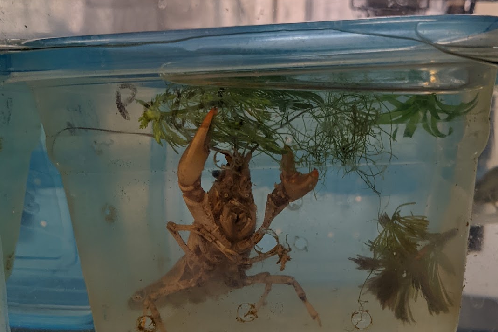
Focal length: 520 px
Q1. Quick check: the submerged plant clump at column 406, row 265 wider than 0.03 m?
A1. Yes

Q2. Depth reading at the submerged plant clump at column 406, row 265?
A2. 0.180 m

